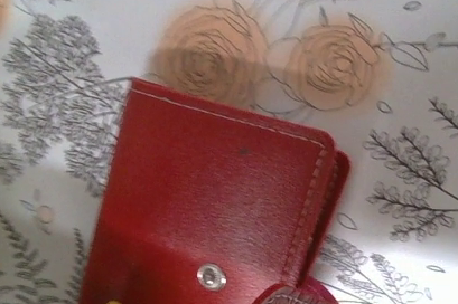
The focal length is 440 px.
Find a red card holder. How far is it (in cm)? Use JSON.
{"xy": [221, 198], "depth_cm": 12.7}
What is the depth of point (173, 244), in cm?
13.6
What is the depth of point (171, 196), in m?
0.134
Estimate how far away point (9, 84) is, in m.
0.177
